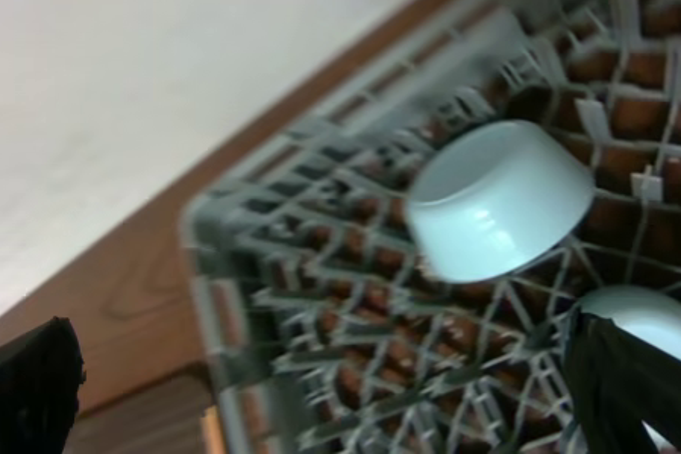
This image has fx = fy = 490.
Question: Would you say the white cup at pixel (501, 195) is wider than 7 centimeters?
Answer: Yes.

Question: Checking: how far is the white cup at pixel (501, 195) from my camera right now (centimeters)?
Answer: Approx. 27.2 centimeters.

